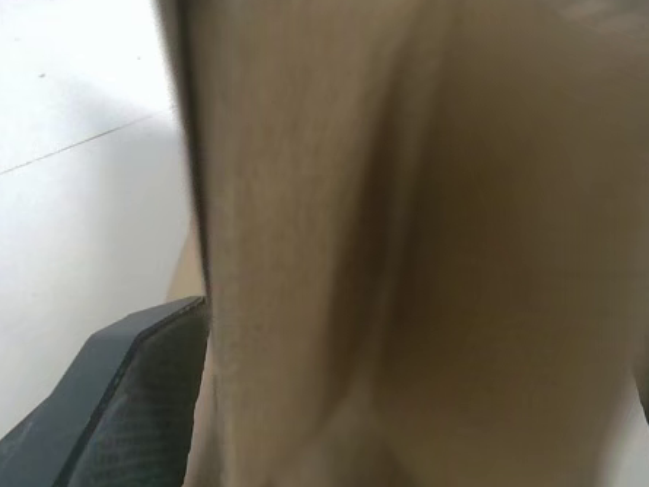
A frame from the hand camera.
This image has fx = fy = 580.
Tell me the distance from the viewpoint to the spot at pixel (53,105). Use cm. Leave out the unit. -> 28.3
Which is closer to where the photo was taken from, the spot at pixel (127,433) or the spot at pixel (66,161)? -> spot at pixel (127,433)
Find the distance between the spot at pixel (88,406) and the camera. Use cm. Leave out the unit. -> 6.4
